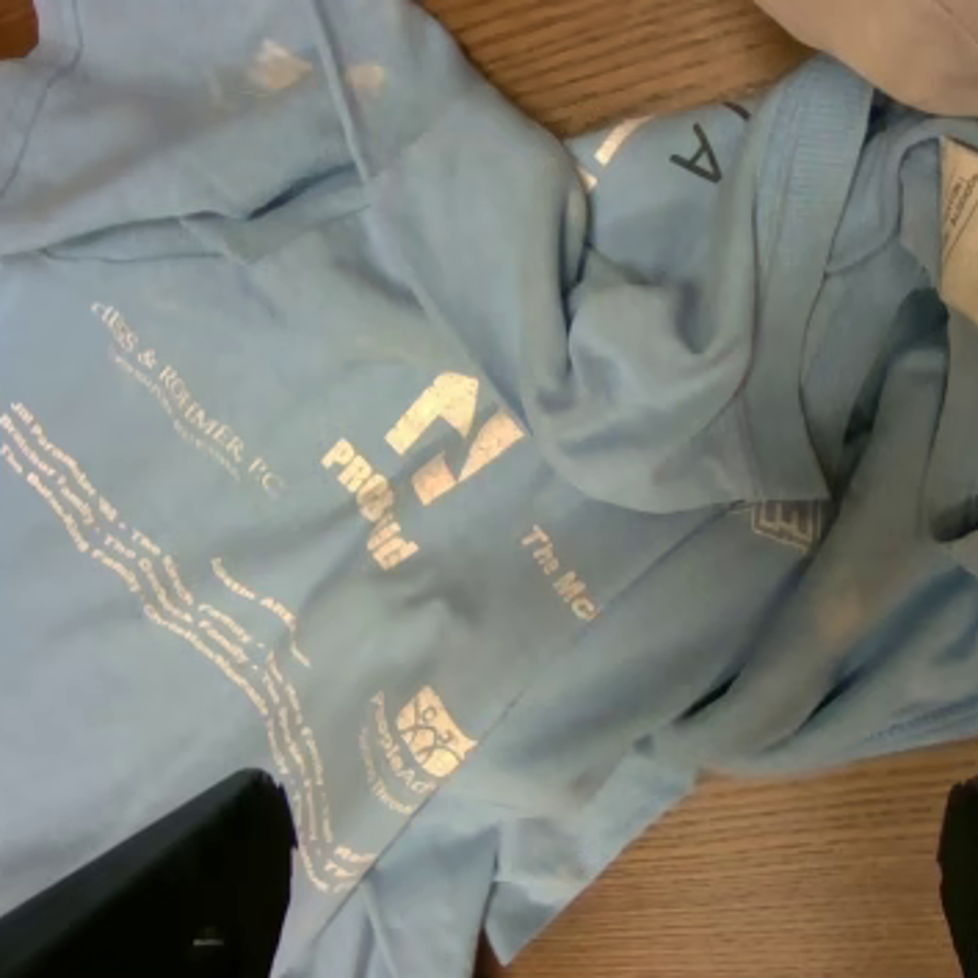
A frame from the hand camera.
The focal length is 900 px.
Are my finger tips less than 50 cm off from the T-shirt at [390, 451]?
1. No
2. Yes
2
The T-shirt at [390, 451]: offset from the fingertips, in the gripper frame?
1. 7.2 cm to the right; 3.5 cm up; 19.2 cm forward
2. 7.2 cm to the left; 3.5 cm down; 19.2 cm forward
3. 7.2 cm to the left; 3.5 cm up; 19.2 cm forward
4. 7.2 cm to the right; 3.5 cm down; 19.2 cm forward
2
